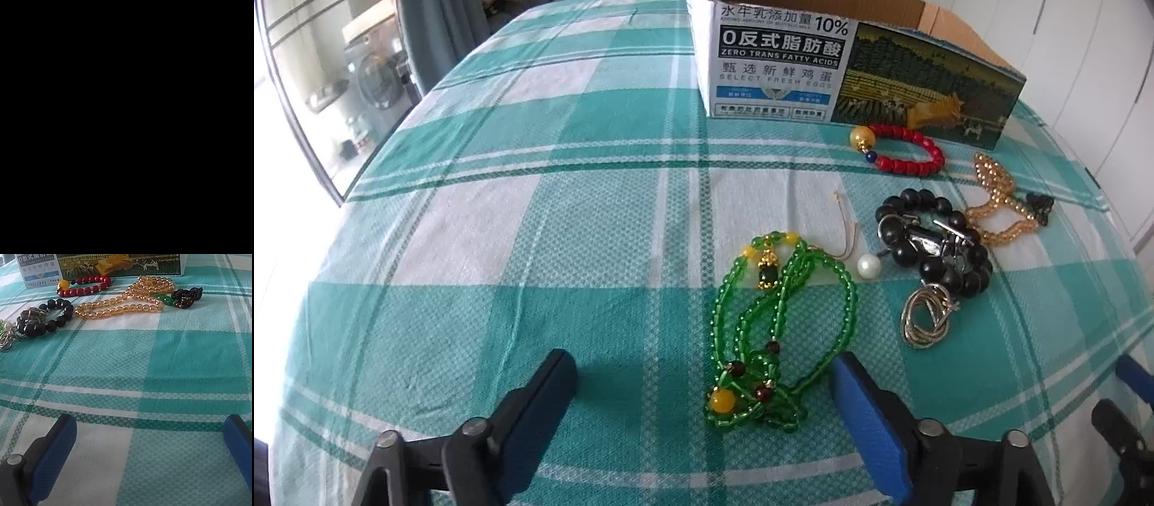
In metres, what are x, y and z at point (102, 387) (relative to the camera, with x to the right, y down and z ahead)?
(-0.017, 0.006, 0.153)

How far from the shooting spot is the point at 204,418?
123 mm

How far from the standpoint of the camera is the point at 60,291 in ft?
0.886

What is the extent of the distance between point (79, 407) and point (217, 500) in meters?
0.104

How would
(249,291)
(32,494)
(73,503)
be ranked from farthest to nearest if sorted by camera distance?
(249,291)
(73,503)
(32,494)

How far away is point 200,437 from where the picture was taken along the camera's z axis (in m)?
0.116

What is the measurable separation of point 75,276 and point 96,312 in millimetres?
129

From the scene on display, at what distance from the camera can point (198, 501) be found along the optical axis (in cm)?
9.1

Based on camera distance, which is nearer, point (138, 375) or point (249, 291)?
point (138, 375)

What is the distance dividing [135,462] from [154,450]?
0.50 inches

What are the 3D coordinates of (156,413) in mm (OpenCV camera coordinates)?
(19, 22, 132)

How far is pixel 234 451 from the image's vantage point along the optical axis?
90 mm

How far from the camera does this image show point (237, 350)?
0.509ft

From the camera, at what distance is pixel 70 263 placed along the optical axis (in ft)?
0.915

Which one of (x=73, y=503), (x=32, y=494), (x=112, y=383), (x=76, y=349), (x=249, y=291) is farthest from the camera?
(x=249, y=291)

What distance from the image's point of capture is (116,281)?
0.279 metres

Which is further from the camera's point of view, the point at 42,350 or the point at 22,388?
the point at 42,350

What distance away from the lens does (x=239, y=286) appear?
0.228 metres

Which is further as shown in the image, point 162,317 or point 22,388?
point 162,317

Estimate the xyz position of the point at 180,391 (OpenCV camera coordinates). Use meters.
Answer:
(0.037, 0.008, 0.140)

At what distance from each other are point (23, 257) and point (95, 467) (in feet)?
1.107

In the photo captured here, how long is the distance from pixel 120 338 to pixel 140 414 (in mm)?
82

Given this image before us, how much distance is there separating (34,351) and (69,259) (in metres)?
0.170
